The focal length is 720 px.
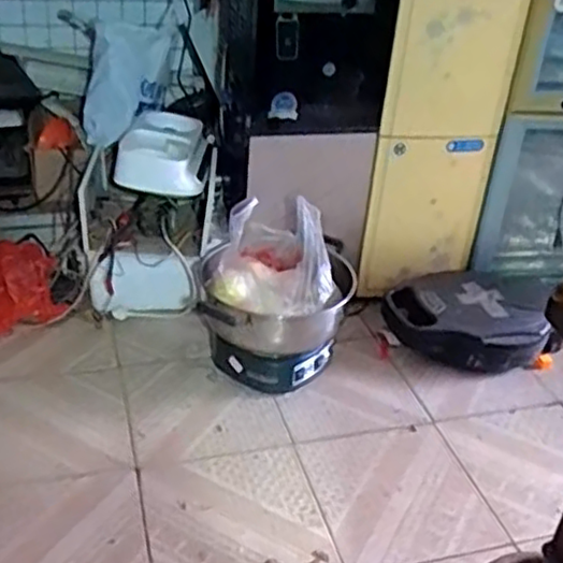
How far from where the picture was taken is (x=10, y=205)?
1.809 metres

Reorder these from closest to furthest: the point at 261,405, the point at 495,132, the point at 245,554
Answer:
the point at 245,554
the point at 261,405
the point at 495,132

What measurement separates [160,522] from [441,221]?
0.993m

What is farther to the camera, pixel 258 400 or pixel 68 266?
pixel 68 266

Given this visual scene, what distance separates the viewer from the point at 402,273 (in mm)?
1830

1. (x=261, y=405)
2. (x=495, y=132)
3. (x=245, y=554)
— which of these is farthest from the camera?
(x=495, y=132)

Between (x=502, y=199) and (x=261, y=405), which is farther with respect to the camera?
(x=502, y=199)

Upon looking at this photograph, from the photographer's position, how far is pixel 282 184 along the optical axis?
1652 millimetres

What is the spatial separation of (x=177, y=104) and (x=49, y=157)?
1.476ft

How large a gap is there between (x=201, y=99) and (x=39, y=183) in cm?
57.3

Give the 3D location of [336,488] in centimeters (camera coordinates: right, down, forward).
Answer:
(10.0, 37.6, 132.6)

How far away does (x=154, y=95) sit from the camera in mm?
1810

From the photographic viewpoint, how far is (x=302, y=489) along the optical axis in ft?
4.328

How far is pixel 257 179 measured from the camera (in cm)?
162.6

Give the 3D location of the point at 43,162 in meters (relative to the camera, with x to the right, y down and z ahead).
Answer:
(-0.603, -0.301, 1.800)

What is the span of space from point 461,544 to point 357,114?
41.04 inches

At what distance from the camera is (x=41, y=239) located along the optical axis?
1826 millimetres

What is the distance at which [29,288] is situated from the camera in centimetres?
164.8

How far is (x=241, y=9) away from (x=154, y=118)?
15.65 inches

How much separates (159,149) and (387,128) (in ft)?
1.709

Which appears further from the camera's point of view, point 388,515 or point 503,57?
point 503,57

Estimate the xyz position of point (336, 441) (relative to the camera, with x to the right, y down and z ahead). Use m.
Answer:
(0.108, 0.313, 1.430)

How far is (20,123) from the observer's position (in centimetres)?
177.6
